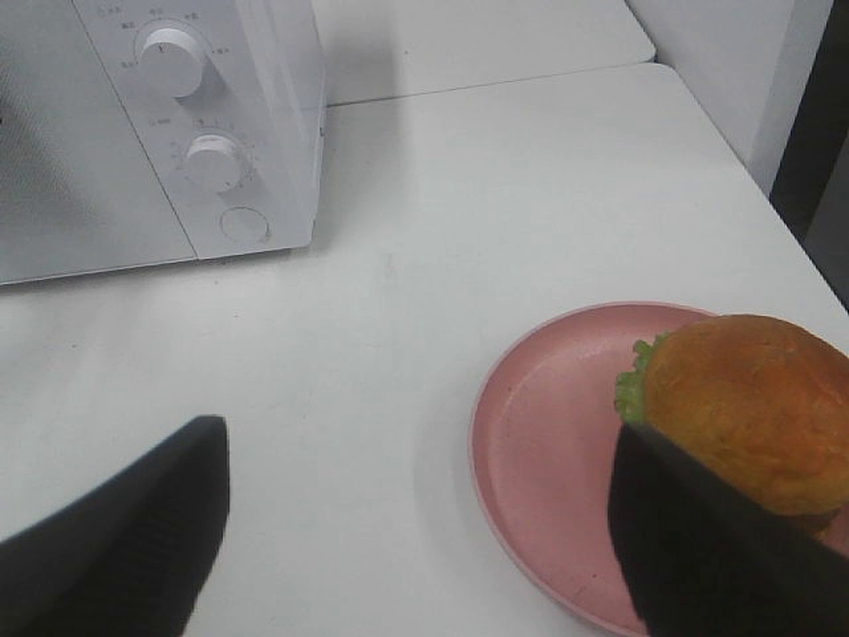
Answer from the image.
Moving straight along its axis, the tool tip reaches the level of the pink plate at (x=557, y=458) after 8.6 inches.
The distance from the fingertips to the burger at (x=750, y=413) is 7.9 inches.
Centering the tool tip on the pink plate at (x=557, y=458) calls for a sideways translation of 3.2 inches right.
